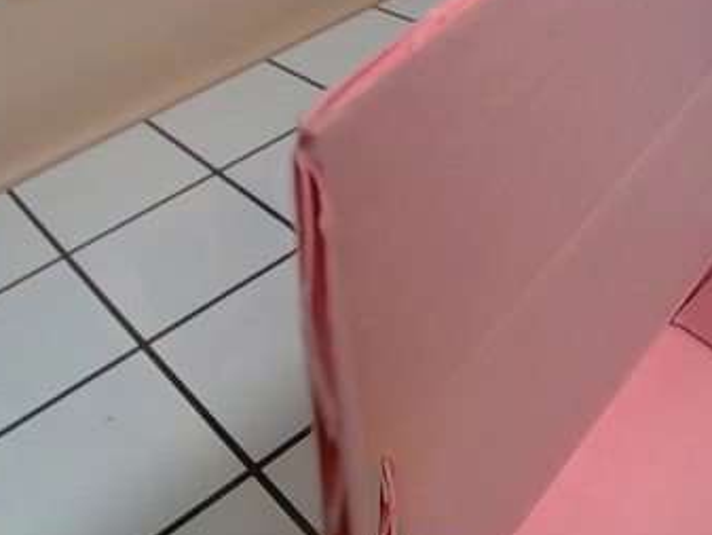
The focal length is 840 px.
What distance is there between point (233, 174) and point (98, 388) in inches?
6.51

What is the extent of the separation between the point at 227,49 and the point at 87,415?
1.108ft

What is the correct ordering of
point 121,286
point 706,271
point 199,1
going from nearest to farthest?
point 706,271, point 121,286, point 199,1

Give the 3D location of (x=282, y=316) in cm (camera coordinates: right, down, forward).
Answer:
(-3.5, 2.3, 39.4)

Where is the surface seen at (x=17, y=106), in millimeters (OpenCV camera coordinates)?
(-220, -104, 549)

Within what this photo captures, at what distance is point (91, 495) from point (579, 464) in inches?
8.01

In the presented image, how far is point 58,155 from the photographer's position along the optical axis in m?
0.552

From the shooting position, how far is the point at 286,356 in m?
0.373

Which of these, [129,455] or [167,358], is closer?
[129,455]

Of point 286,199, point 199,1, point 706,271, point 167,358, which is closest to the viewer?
point 706,271

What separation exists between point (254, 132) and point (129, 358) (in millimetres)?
192

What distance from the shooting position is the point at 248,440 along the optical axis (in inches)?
13.41

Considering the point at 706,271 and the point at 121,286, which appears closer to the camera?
the point at 706,271

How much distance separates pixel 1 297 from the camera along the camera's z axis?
445 mm

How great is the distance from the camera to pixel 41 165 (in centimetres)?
54.6

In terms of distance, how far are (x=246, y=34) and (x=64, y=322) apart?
29.4cm

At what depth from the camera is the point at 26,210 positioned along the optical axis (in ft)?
1.666

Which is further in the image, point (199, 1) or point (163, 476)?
point (199, 1)

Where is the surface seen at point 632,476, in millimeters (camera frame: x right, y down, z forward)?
(74, 56, 221)

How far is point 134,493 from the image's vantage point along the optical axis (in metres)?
0.330

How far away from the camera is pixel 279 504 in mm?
314

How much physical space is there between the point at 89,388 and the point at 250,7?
34.6cm

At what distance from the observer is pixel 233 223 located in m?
0.458
